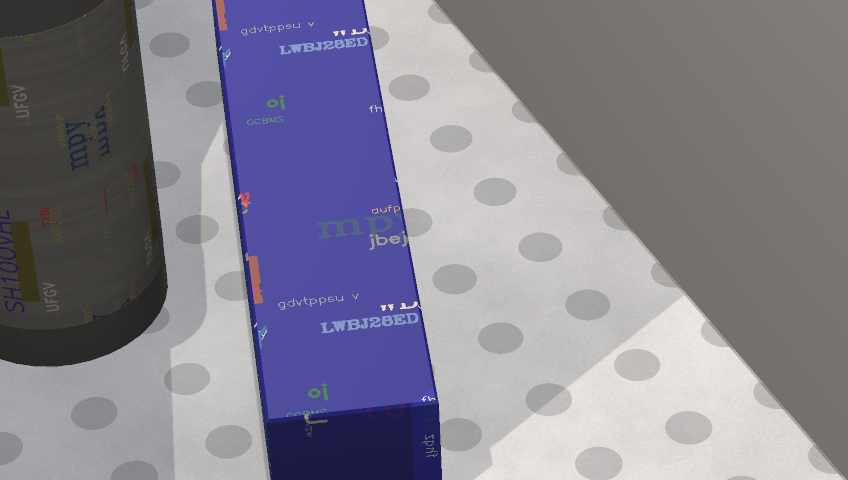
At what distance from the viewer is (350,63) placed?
3.149 ft

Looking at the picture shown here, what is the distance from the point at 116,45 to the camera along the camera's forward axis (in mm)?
865

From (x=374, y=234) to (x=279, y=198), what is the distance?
0.106 feet

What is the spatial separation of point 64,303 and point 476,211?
0.448 ft

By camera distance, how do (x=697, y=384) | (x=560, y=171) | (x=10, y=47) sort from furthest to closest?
(x=560, y=171) > (x=697, y=384) > (x=10, y=47)

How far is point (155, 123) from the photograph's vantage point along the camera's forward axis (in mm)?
1004

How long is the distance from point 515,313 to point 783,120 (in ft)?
1.651

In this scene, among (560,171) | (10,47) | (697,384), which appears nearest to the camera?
(10,47)

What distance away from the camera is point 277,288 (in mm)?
886

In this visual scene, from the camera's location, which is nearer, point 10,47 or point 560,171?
point 10,47

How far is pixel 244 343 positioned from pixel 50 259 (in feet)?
0.220

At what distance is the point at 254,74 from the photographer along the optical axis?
3.142ft

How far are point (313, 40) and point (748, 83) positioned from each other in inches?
19.59

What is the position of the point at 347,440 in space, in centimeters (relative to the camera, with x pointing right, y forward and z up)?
(-2.1, 85.6, -5.4)

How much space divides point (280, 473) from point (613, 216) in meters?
0.158

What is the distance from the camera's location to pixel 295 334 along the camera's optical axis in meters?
0.872

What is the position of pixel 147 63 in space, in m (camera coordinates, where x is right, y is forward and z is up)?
(-0.090, 1.027, 0.057)

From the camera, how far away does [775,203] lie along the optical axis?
144.9 cm

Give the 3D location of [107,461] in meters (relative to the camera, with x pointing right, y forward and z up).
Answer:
(-0.089, 0.893, -0.063)

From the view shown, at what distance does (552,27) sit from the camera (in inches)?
63.78

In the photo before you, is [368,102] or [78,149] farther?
[368,102]

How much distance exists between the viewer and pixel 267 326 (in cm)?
87.4
